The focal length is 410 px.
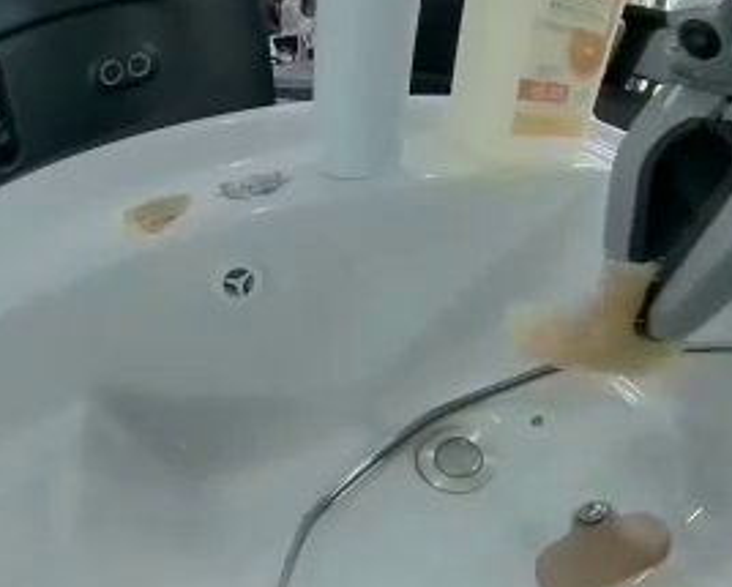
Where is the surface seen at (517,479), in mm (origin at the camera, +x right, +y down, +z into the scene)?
(97, 126, 251)

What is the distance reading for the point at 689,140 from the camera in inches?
5.52

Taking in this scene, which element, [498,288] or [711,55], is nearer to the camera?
[711,55]

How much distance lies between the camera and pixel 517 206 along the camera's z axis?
0.300 metres

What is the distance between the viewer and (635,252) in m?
0.147

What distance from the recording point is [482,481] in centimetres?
25.7

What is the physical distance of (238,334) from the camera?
0.856 ft

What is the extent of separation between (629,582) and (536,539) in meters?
0.072

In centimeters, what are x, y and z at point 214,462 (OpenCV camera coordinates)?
(-10.2, 9.9, 26.4)

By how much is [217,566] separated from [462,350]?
22.0cm

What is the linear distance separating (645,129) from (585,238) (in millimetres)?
175

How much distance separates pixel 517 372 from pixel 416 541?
0.529 feet

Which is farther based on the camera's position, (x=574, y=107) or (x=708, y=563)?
(x=574, y=107)

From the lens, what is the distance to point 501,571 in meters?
0.194

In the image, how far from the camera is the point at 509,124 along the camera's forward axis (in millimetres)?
282

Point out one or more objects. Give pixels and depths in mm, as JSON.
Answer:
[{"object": "knob", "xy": [596, 514], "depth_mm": 148}, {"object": "white cup", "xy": [367, 64], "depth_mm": 239}]

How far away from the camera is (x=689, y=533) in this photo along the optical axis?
160 mm

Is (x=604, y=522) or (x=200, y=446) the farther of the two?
(x=200, y=446)
